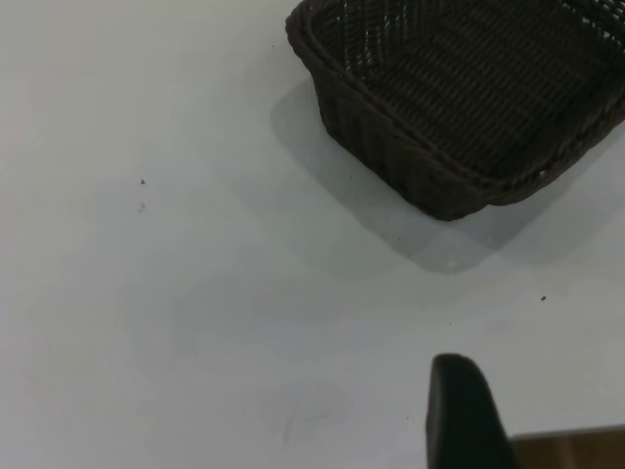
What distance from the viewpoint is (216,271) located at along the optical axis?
1.533 feet

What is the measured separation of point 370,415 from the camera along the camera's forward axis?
42.3 cm

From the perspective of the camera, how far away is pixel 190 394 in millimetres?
426

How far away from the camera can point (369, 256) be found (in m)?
0.48

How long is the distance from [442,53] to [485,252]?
0.18 metres

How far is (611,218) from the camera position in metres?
0.50

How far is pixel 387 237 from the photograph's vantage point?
19.07 inches

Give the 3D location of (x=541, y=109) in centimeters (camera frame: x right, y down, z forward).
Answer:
(17.9, -9.8, 52.9)

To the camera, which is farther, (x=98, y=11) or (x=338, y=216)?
(x=98, y=11)

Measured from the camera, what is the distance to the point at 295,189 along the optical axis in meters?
0.50

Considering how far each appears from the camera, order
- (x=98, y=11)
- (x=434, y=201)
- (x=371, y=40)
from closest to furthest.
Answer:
(x=434, y=201) → (x=371, y=40) → (x=98, y=11)

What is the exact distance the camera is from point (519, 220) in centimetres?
49.5

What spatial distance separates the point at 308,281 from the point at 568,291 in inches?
7.16

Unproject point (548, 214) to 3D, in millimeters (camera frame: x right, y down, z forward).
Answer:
(175, -14, 498)

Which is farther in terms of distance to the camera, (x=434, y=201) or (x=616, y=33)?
(x=616, y=33)

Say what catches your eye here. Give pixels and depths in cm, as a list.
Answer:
- basket (479, 89): 53.9 cm

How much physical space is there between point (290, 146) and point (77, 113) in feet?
0.55

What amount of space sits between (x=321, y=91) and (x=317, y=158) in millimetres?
63
